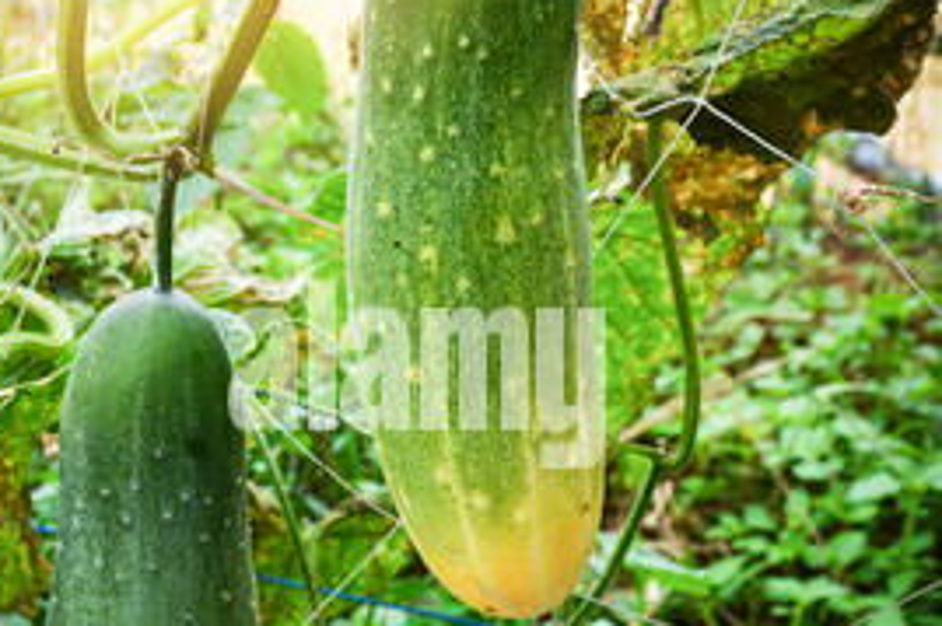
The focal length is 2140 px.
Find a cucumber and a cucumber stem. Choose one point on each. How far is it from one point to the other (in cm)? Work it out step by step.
Cucumber: at (474, 222), depth ≈ 52.2 cm
Cucumber stem: at (166, 222), depth ≈ 56.9 cm
Gap in the image plane ≈ 8.1 cm
Depth gap = 56.9 − 52.2 = 4.7 cm
Total distance = √(gap in the image plane² + depth gap²) = √(8.1² + 4.7²) = 9.4 cm
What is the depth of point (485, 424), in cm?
53.1
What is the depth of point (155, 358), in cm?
58.6
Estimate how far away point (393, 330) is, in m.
0.533
